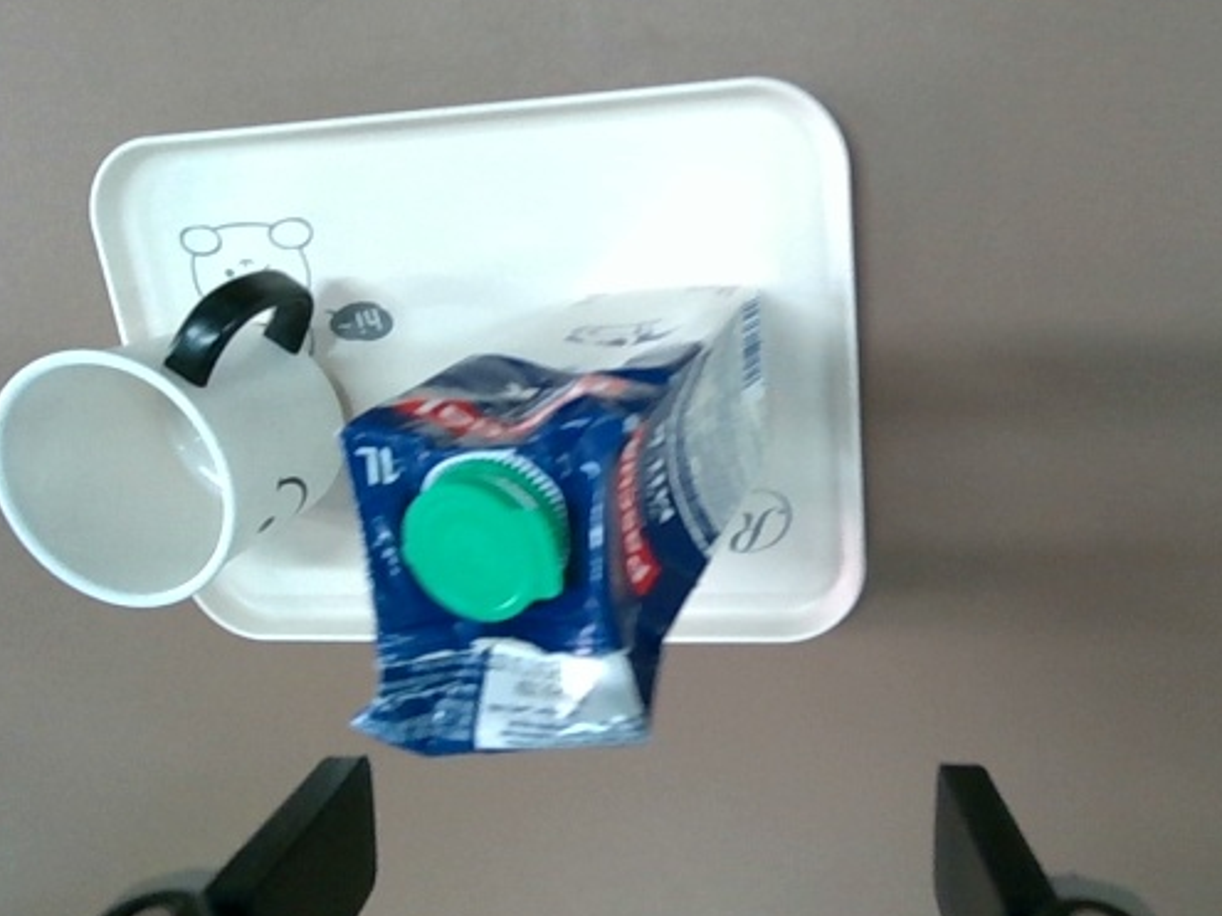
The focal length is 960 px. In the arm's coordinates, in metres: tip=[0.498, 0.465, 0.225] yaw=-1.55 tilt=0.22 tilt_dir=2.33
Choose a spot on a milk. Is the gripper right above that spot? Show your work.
Milk: pixel (536, 551)
Where the gripper would land: (784, 445)
Offset right in the image ≈ -0.029 m
Offset up in the image ≈ 0.033 m, ignoring height (the point only appears below the landing spot because of the viewpoint)
Image right, in the arm's axes = (cos(yaw), sin(yaw)) = (cos(-1.55), sin(-1.55)) = (0.021, -1.000)
Image up, in the arm's axes = (-sin(yaw), cos(yaw)) = (1.000, 0.021)
Move = offset right × image right + offset up × image up = -0.029 × (0.021, -1.000) + 0.033 × (1.000, 0.021) = (0.032, 0.030) m
Target = tip + move = (0.498, 0.465) + (0.032, 0.030) = (0.530, 0.495) m
Distance to move = √(0.032² + 0.030²) = 0.044 m
Lined up (within 0.02 m)? 0.044 ≥ 0.02, so no
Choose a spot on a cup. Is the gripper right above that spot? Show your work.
Cup: pixel (141, 467)
Where the gripper would land: (784, 445)
Offset right in the image ≈ -0.258 m
Offset up in the image ≈ -0.007 m
Image right, in the arm's axes = (cos(yaw), sin(yaw)) = (cos(-1.55), sin(-1.55)) = (0.021, -1.000)
Image up, in the arm's axes = (-sin(yaw), cos(yaw)) = (1.000, 0.021)
Move = offset right × image right + offset up × image up = -0.258 × (0.021, -1.000) + (-0.007) × (1.000, 0.021) = (-0.012, 0.258) m
Target = tip + move = (0.498, 0.465) + (-0.012, 0.258) = (0.486, 0.723) m
Distance to move = √((-0.012)² + 0.258²) = 0.258 m
Lined up (within 0.02 m)? 0.258 ≥ 0.02, so no
